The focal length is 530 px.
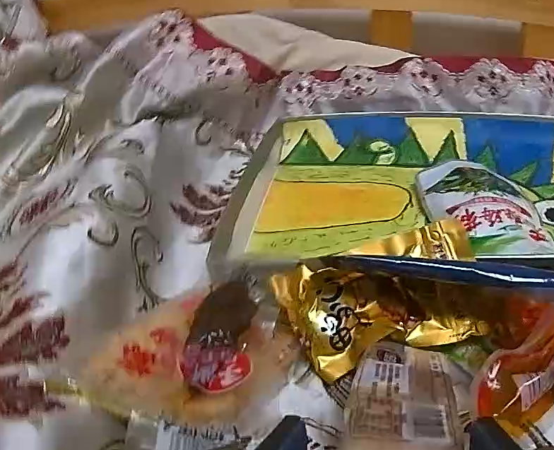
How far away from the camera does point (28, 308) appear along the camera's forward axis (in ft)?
0.751

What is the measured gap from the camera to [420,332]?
0.238 m

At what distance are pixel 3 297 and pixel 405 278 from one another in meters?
0.207

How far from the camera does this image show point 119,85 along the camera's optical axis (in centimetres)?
47.0

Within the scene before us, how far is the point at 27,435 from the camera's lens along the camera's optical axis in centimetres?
17.0

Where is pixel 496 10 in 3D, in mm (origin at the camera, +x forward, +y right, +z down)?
(560, 249, -271)

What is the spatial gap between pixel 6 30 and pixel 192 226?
12.24 inches

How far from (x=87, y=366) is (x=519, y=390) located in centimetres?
17.8

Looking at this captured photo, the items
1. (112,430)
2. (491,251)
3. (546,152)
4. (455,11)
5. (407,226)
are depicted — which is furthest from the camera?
(455,11)

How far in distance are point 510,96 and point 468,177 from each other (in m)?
0.178

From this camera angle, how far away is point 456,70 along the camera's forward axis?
496 mm

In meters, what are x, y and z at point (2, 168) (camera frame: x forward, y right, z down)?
(0.401, -0.236, -0.055)

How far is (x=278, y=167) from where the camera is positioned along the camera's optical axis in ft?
1.560

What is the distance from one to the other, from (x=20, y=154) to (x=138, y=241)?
16.3 centimetres

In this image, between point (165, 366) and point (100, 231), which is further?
point (100, 231)

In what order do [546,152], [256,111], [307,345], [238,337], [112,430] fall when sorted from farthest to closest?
[256,111] > [546,152] > [307,345] > [238,337] > [112,430]

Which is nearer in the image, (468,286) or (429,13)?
(468,286)

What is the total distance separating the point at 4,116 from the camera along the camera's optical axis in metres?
0.415

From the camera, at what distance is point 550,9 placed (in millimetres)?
549

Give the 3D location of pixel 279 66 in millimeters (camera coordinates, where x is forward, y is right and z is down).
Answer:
(550, -3, -172)

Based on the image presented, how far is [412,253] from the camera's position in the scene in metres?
0.264

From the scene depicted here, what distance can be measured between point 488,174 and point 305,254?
15.3 centimetres

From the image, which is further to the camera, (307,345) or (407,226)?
(407,226)
